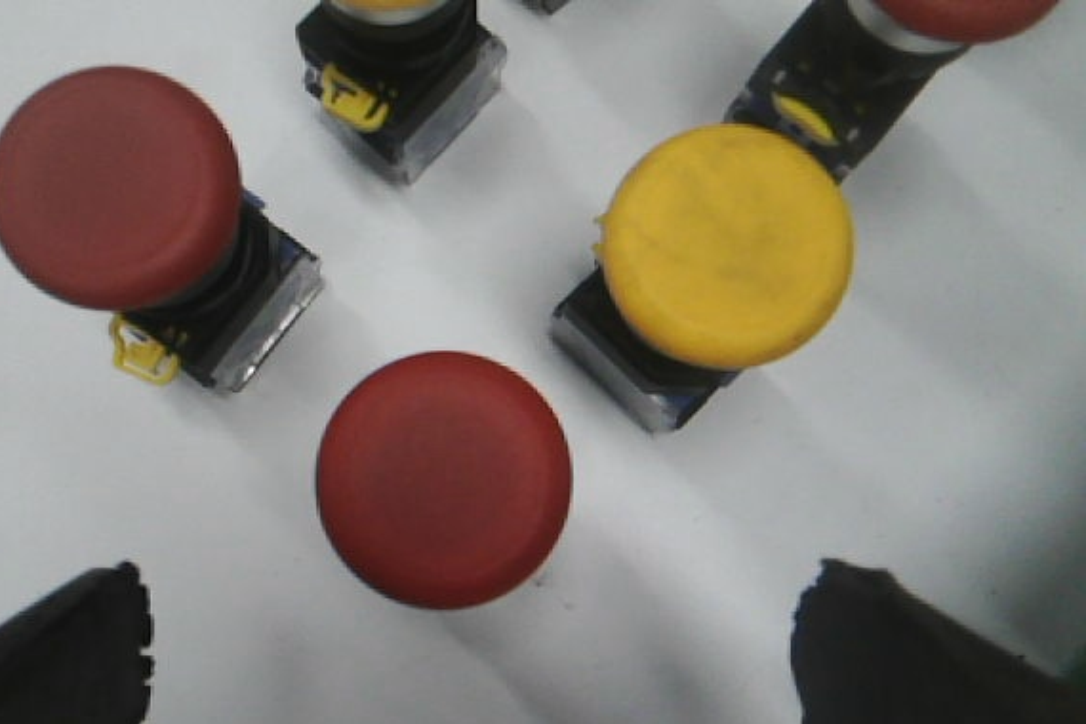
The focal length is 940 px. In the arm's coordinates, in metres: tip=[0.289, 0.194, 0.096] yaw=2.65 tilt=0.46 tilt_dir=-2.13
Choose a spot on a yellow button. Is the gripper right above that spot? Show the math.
Yellow button: pixel (728, 227)
Where the gripper would land: (451, 609)
Error right in the picture ≈ 0.037 m
Error up in the picture ≈ 0.065 m
Picture right, in the arm's axes = (cos(yaw), sin(yaw)) = (cos(2.65), sin(2.65)) = (-0.882, 0.472)
Picture up, in the arm's axes = (-sin(yaw), cos(yaw)) = (-0.472, -0.882)
Move = error right × picture right + error up × picture up = 0.037 × (-0.882, 0.472) + 0.065 × (-0.472, -0.882) = (-0.063, -0.040) m
New position = tip + move = (0.289, 0.194) + (-0.063, -0.040) = (0.226, 0.154) m
Distance to move = √((-0.063)² + (-0.040)²) = 0.075 m
Lined up (within 0.02 m)? 0.075 ≥ 0.02, so no
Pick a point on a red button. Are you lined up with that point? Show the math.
Red button: pixel (444, 456)
Where the gripper would land: (451, 609)
Error right in the picture ≈ -0.004 m
Error up in the picture ≈ 0.029 m
Picture right, in the arm's axes = (cos(yaw), sin(yaw)) = (cos(2.65), sin(2.65)) = (-0.882, 0.472)
Picture up, in the arm's axes = (-sin(yaw), cos(yaw)) = (-0.472, -0.882)
Move = error right × picture right + error up × picture up = -0.004 × (-0.882, 0.472) + 0.029 × (-0.472, -0.882) = (-0.010, -0.027) m
New position = tip + move = (0.289, 0.194) + (-0.010, -0.027) = (0.279, 0.167) m
Distance to move = √((-0.010)² + (-0.027)²) = 0.029 m
Lined up (within 0.02 m)? 0.029 ≥ 0.02, so no
